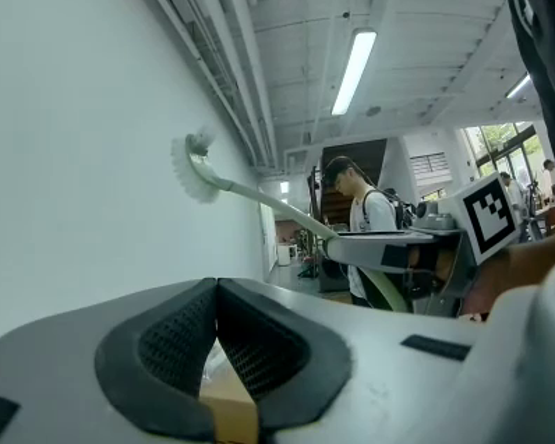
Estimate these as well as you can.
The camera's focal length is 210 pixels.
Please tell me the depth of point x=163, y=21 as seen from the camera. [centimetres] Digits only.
81.1
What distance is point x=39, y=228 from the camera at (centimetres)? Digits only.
31.4
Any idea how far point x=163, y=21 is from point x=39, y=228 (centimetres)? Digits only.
140.7
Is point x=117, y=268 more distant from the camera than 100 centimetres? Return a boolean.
False
